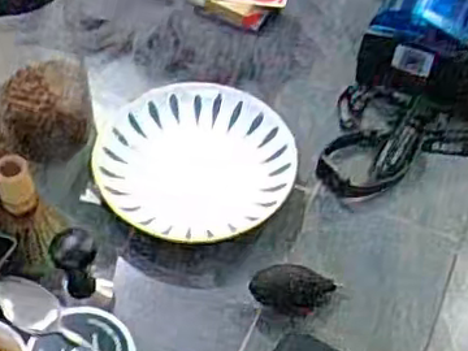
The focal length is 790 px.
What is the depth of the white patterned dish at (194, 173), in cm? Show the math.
Endpoints: (90, 163), (298, 163)
Physical size ~ 21.7 cm
Apparent size = 298 - 90 = 208 px
Depth = focal length * physical size / apparent size = 790 * 21.7 / 208 = 82.4 cm
